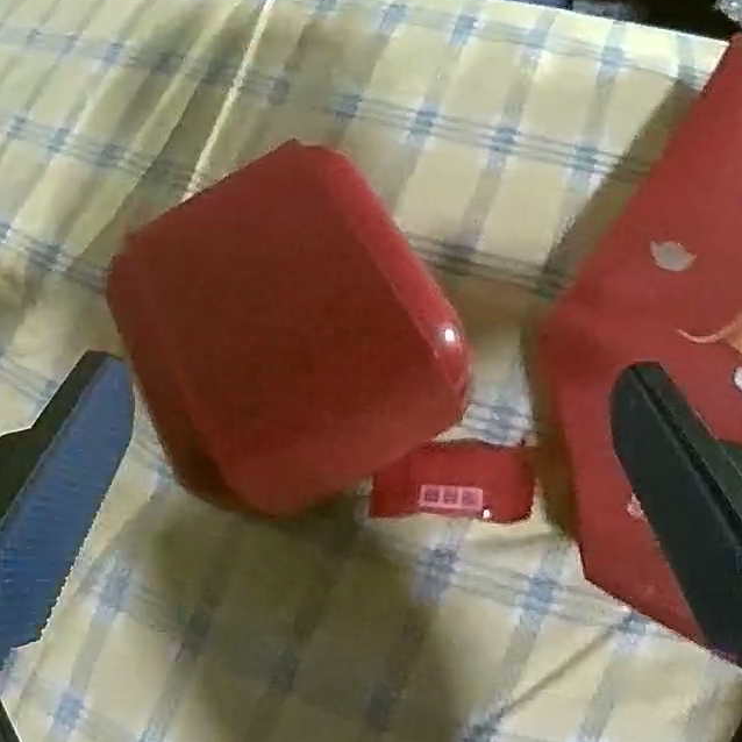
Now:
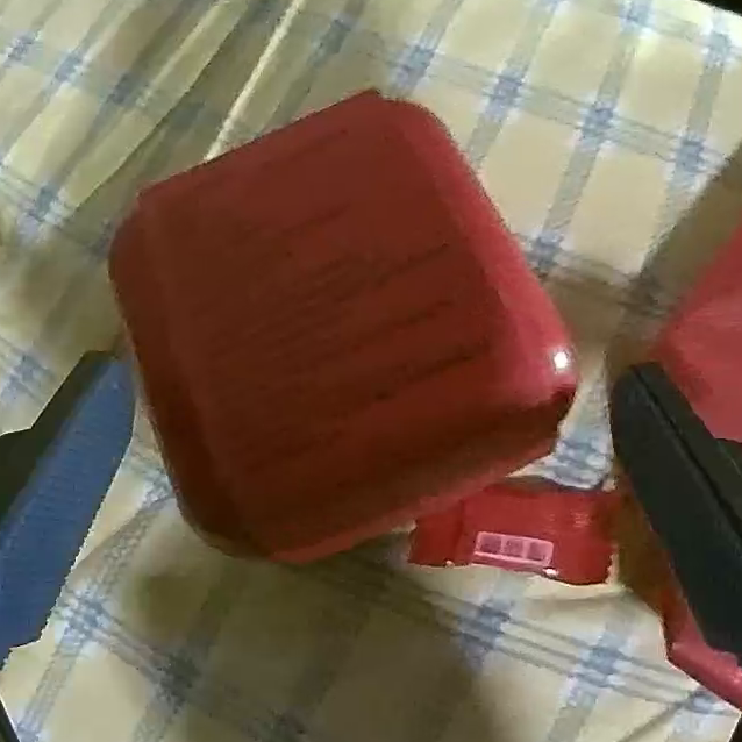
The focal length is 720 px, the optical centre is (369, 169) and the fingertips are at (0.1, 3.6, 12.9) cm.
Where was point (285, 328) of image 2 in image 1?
[240, 330]
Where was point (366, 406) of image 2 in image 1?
[316, 391]
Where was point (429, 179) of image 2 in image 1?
[337, 208]
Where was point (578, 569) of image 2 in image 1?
[507, 510]
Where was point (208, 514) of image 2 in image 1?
[205, 489]
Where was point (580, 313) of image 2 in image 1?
[494, 301]
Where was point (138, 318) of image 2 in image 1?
[134, 338]
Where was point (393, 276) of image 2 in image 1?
[327, 286]
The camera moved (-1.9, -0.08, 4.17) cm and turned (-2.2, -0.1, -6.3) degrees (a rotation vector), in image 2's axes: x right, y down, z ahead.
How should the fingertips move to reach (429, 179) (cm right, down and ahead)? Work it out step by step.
Same point in image 1: (337, 208)
Lens distortion: small
Corrected for the turn = (337, 208) rotated by (2.2, 0.1, 6.3) degrees = (336, 177)
Shift in x = 336 - 429 = -93 px
Pixels from centre = 336 - 369 = -33 px
Depth = (focal length · move right - pixels from centre · move ahead) / shift = (720 · (-1.9) - (-33) · 4.17) / (-93) = (-1368 - (-137.61)) / (-93) = -1230.39 / (-93) = 13.2 cm
Right of the camera = (x - centre x) · depth / focal length = (429 - 369) · 13.2 / 720 = 1.1 cm
Down from the camera = (y - centre y) · depth / focal length = (179 - 169) · 13.2 / 720 = 0.2 cm
Offset = (right, down, depth) - fingertips = (1.1, 0.2, 13.2) - (0.1, 3.6, 12.9) = (1.0, -3.4, 0.3) cm
Between the fingers? no
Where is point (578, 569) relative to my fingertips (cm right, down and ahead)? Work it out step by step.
Same point in image 1: (507, 510)
Lens distortion: too large to triangulate
Depth ≈ 14.0 cm
Right of the camera ≈ 4.7 cm
Down from the camera ≈ 9.1 cm
Offset = (right, down, depth) - fingertips = (4.7, 9.1, 14.0) - (0.1, 3.6, 12.9) = (4.6, 5.5, 1.1) cm
Between the fingers? no
